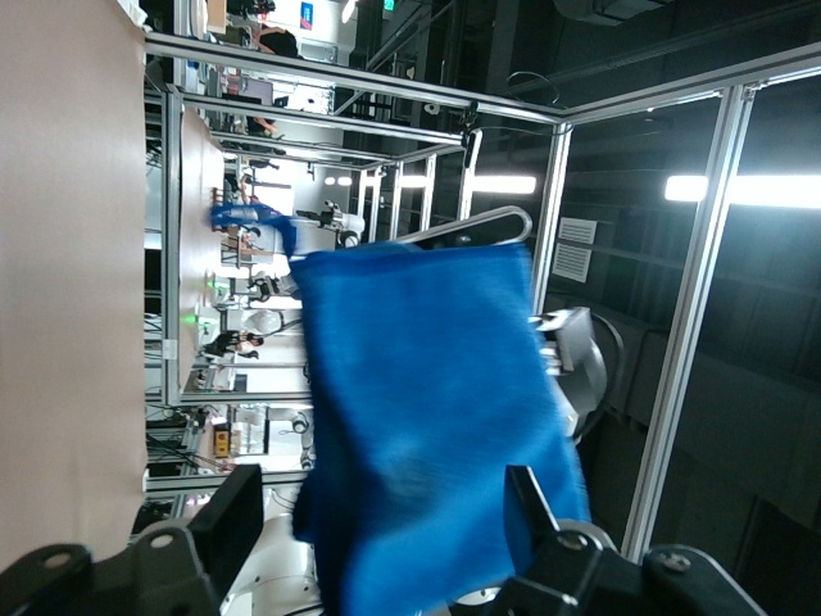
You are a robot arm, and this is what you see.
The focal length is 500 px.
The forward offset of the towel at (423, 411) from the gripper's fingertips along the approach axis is 0.028 m.
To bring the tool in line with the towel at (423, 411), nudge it right.
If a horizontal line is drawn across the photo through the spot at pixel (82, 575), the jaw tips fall above it.
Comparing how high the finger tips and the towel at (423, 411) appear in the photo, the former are lower.
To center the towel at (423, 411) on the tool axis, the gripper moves 0.014 m to the right and 0.022 m up.
